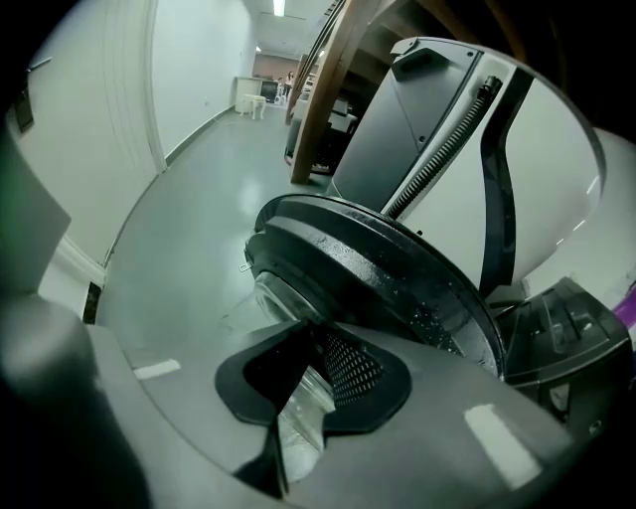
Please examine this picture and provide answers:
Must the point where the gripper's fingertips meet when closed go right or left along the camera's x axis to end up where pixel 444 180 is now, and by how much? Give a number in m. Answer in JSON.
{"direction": "right", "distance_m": 0.262}

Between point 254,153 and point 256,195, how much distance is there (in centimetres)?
74.4

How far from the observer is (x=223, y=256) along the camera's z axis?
0.722 m

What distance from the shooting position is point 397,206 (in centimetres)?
33.2

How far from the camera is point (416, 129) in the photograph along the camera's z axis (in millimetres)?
248

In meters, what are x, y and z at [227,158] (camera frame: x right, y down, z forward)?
(-0.892, -0.887, 1.210)

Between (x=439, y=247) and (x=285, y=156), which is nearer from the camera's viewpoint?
(x=439, y=247)

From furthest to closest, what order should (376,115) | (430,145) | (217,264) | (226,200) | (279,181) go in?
(279,181) > (226,200) > (217,264) > (376,115) > (430,145)

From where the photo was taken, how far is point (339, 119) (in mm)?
1030

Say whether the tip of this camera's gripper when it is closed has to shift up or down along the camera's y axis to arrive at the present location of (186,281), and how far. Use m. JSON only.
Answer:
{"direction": "down", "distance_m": 0.109}

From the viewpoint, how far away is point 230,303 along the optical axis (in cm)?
61.5

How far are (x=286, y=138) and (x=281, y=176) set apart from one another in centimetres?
107.9

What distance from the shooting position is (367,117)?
37.3cm

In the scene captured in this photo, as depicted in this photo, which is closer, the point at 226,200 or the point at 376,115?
the point at 376,115

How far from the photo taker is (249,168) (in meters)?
1.213

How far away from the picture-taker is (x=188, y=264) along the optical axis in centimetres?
63.2

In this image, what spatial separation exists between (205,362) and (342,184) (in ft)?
2.966

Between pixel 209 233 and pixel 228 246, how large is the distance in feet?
0.514

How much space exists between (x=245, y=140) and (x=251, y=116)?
4.303 ft

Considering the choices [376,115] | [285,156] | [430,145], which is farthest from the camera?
[285,156]

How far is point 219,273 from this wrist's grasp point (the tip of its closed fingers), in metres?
0.748

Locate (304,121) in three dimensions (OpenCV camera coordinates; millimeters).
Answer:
(-91, -868, 842)

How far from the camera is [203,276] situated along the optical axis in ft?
2.075

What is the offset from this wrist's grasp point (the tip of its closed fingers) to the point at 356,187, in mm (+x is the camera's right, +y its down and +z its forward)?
(130, -252, 350)

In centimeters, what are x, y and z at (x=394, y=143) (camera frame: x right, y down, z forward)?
(19.2, -26.6, 31.0)

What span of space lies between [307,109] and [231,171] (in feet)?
2.645

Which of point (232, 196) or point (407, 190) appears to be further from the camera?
point (232, 196)
